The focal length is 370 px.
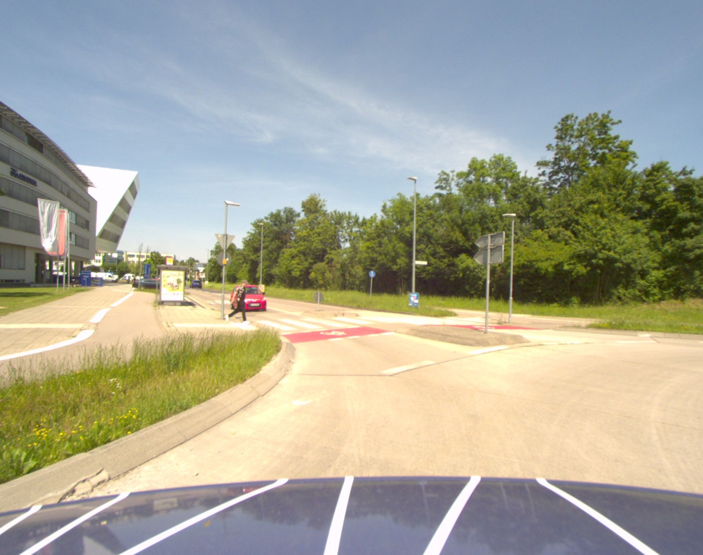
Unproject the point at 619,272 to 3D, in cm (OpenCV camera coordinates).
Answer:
(1725, -28, 2419)

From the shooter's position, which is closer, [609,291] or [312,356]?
[312,356]

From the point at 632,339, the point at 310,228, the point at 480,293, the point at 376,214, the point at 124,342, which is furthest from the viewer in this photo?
the point at 310,228

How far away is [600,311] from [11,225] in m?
53.7

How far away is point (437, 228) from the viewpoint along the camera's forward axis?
35009 mm

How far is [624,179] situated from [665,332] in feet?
59.6

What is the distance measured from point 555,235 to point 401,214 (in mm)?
15250

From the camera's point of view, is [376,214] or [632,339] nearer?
[632,339]

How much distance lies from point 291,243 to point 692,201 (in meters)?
52.8

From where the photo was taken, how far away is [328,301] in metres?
32.1

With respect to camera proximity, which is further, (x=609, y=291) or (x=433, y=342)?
(x=609, y=291)

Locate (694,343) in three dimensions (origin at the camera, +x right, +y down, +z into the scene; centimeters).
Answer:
(1145, 221, 1251)

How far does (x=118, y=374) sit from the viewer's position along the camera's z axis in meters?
6.14

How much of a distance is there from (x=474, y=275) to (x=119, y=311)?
25405mm

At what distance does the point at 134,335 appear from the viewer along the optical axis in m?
10.9

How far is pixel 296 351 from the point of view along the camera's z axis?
9.70 m

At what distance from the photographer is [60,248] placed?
3177 cm

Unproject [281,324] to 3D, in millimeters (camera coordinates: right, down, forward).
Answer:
(-2958, 1992, 15617)

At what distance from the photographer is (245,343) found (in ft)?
26.6

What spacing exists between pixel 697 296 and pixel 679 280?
1378 millimetres

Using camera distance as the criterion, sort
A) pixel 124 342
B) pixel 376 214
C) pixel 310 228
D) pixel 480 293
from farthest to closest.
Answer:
1. pixel 310 228
2. pixel 376 214
3. pixel 480 293
4. pixel 124 342

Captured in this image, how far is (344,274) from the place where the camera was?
4797cm

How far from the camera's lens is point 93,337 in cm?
1034
